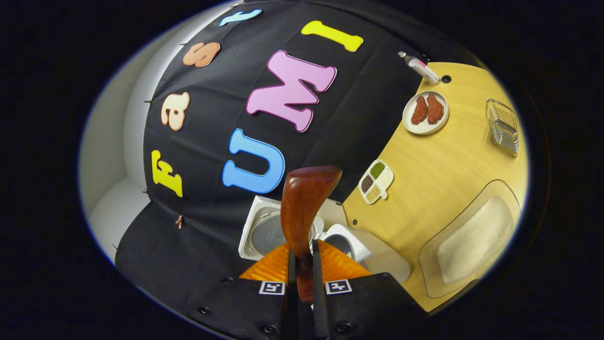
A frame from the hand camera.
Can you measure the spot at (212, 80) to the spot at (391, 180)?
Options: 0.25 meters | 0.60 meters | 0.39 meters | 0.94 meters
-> 0.94 meters
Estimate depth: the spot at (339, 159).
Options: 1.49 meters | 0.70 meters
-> 0.70 meters
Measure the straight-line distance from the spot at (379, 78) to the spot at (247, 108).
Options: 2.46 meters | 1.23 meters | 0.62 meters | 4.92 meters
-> 0.62 meters
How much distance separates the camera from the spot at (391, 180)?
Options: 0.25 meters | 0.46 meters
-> 0.46 meters
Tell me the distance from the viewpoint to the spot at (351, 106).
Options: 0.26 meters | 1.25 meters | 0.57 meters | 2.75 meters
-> 0.57 meters
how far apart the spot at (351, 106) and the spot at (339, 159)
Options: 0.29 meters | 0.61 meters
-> 0.29 meters
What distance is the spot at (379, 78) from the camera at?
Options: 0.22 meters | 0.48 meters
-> 0.48 meters
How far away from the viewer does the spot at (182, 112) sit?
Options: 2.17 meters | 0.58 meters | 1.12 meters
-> 0.58 meters
